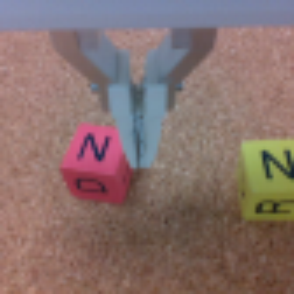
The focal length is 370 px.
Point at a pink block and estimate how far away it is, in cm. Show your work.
Pixel: (96, 162)
Opposite edges: (91, 199), (103, 126)
Span in the image = √((103 - 91)² + (199 - 126)²) = 74 px
Real span ≈ 4.6 cm
Depth = focal length · real span / span in the image = 370 · 4.6 / 74 = 23.0 cm
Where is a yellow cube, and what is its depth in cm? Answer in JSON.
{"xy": [267, 180], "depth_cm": 20.0}
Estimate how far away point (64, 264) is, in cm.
21.6
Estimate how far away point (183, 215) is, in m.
0.230
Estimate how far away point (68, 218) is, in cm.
23.4
